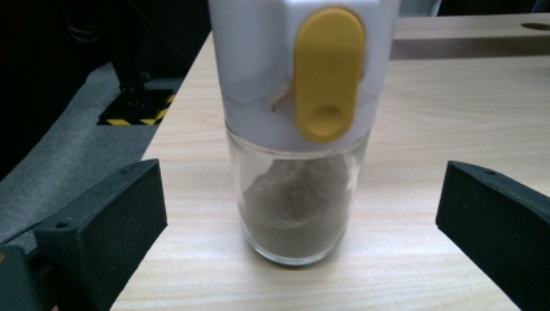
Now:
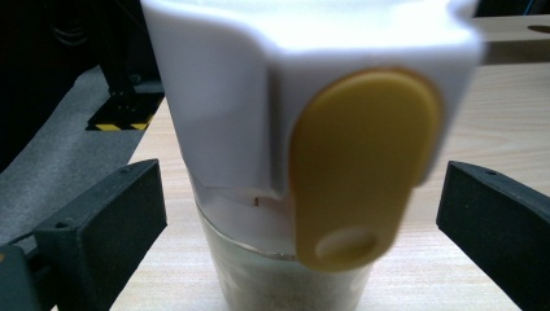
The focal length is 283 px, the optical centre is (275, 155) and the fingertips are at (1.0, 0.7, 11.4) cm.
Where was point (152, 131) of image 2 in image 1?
[174, 111]
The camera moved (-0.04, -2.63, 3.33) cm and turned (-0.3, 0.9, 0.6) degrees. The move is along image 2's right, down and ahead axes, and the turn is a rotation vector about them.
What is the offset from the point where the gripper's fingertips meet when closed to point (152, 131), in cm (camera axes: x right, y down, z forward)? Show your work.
In image 1: (174, 111)
Lens distortion: small
Without the rotation = (174, 111) rotated by (0.3, -0.9, -0.6) degrees = (168, 110)
Disparity in y = 110 − 131 = -21 px
Pixels from centre = 110 − 155 = -45 px
Depth = (focal length × move down − pixels from centre × move ahead) ÷ disparity = (283 × (-2.63) − (-45) × 3.33) ÷ (-21) = (-744.29 − (-149.85)) ÷ (-21) = -594.44 ÷ (-21) = 28.3 cm
Right of the camera = (x − centre x) × depth ÷ focal length = (152 − 275) × 28.3 ÷ 283 = -12.3 cm
Down from the camera = (y − centre y) × depth ÷ focal length = (131 − 155) × 28.3 ÷ 283 = -2.4 cm
From the fingertips = (right, down, depth) − fingertips = (-12.3, -2.4, 28.3) − (1.0, 0.7, 11.4) = (-13.3, -3.1, 16.9) cm
Between the fingers? no
